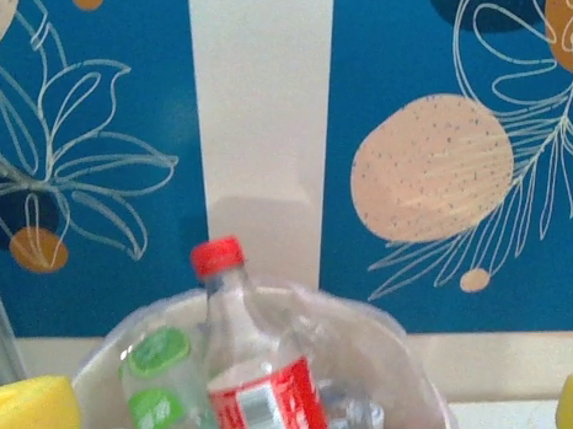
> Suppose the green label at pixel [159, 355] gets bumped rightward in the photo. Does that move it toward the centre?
yes
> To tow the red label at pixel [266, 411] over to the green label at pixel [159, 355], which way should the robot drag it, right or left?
left
